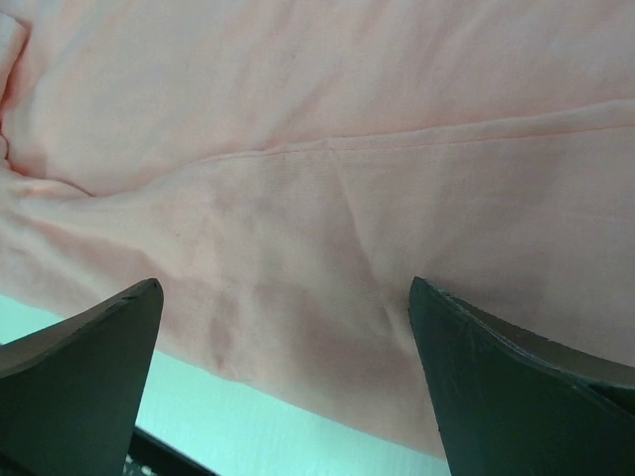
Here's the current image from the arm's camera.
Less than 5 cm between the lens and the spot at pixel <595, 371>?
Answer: No.
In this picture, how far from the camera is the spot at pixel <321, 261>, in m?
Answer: 0.167 m.
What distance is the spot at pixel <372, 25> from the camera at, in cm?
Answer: 15.6 cm.
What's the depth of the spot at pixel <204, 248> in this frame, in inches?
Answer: 7.6 in.
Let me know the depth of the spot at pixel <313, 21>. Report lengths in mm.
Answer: 166 mm.
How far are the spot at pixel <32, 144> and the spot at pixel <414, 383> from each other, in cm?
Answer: 25.8 cm.
